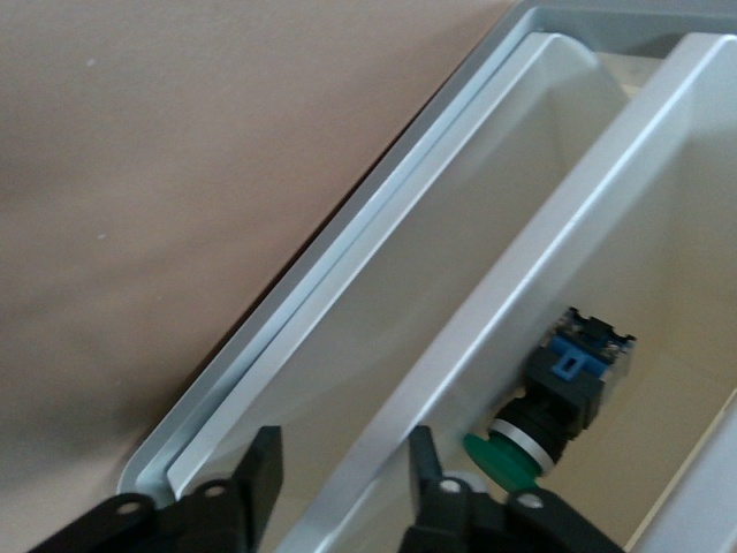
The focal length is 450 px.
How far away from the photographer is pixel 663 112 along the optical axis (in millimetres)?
159

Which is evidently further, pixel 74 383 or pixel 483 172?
pixel 483 172

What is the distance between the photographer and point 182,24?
4.88 inches

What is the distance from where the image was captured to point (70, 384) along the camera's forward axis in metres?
0.15

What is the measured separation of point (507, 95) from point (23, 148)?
0.550ft

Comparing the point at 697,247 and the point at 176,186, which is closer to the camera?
the point at 176,186

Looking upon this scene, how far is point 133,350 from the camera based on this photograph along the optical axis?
163 millimetres

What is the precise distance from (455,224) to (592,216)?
62mm

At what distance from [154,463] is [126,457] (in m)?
0.02

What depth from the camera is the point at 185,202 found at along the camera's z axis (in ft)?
0.49

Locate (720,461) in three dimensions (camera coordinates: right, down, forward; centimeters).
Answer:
(8.5, 4.4, 10.8)

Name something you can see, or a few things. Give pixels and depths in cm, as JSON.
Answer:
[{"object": "green button", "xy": [547, 409], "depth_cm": 19.1}]

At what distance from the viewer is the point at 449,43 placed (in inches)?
7.32

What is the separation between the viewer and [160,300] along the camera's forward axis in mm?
160

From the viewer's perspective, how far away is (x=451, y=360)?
0.485ft

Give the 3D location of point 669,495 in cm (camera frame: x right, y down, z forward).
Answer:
(7.4, 5.4, 11.1)

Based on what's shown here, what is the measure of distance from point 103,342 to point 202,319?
1.36 inches
